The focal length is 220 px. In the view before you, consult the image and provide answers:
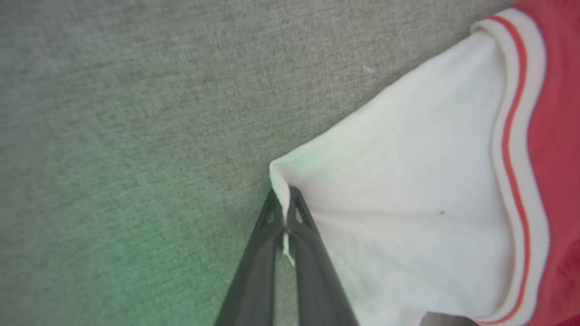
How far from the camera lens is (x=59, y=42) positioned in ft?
0.205

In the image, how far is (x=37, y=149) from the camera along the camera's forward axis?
0.066 metres
